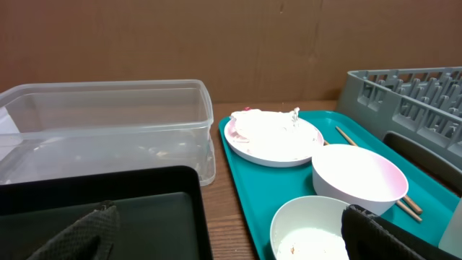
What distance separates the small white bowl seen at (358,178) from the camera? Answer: Around 35.4 cm.
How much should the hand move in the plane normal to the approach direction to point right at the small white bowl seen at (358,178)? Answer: The gripper should go 19.2 cm to the right and 14.8 cm down.
